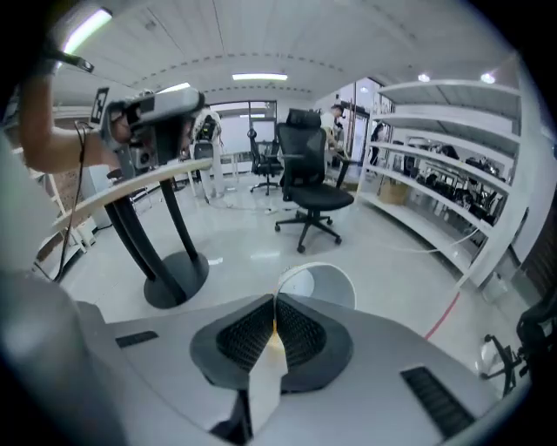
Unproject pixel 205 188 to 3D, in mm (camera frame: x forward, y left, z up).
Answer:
(2122, 1245, 706)

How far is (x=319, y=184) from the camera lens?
4.325ft

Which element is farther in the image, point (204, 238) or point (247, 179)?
point (247, 179)

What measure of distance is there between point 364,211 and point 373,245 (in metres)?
0.915

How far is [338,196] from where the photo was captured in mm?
1011

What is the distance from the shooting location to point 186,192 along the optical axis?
2759 mm

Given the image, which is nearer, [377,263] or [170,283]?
[170,283]

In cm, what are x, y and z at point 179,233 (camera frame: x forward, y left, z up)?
(89.6, 75.2, -3.5)

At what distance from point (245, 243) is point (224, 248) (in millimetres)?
199

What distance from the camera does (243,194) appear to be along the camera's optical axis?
246.2 centimetres

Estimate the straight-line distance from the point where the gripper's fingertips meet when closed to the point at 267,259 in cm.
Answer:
98.2

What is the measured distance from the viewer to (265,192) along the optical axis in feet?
8.289

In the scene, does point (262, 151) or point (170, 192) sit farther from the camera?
point (262, 151)

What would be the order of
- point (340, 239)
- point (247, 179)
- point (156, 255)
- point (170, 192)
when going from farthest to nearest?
point (247, 179) → point (340, 239) → point (170, 192) → point (156, 255)

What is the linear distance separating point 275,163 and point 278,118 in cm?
327.5

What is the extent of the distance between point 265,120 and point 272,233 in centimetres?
483.0

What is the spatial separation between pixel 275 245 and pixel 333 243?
0.579 m

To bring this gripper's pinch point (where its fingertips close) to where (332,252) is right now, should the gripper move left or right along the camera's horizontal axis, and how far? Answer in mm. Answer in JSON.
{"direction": "right", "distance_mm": 526}

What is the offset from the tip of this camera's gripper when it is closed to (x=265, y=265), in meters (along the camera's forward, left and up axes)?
(0.900, 0.074, -0.234)

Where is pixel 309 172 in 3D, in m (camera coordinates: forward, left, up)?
(1.239, -0.331, 0.556)

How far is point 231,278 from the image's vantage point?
0.885 m

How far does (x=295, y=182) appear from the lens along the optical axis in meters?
1.319

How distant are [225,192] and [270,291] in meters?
2.389

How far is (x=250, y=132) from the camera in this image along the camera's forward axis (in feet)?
6.728

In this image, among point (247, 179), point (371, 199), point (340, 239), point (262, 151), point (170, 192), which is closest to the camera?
point (170, 192)

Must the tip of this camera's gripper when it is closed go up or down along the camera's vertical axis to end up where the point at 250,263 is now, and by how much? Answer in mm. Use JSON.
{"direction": "down", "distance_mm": 225}

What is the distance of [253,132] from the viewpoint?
2049mm
